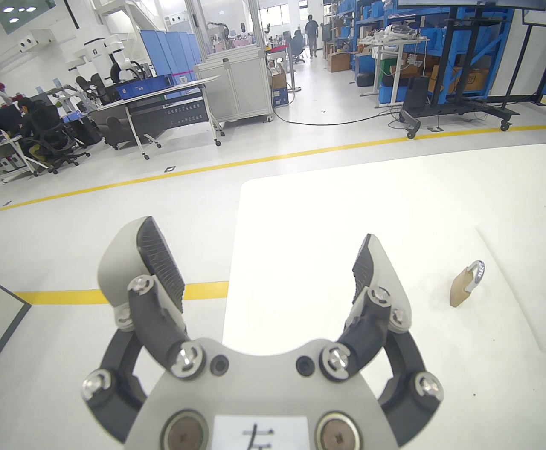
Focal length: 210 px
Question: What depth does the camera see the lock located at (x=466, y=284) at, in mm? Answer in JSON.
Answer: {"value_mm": 233}

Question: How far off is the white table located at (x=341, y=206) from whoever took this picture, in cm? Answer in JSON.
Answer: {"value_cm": 41.5}

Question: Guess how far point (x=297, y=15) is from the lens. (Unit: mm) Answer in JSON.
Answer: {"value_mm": 5054}

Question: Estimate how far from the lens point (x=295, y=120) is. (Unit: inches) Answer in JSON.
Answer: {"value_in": 112.9}

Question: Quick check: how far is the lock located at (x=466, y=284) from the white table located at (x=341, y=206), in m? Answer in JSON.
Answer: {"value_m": 0.231}

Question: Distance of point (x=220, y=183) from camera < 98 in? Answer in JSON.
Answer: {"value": true}

